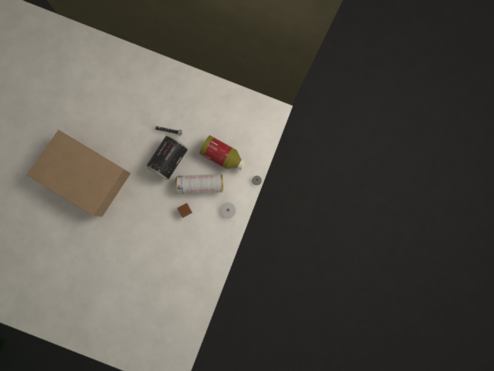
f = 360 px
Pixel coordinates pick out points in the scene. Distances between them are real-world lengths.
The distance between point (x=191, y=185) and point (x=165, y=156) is 10.7 cm.
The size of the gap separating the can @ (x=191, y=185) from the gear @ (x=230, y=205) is 3.2 cm.
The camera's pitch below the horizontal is 82 degrees.
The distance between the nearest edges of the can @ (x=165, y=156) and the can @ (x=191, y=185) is 1.4 cm.
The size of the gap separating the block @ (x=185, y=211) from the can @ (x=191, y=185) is 2.7 cm.
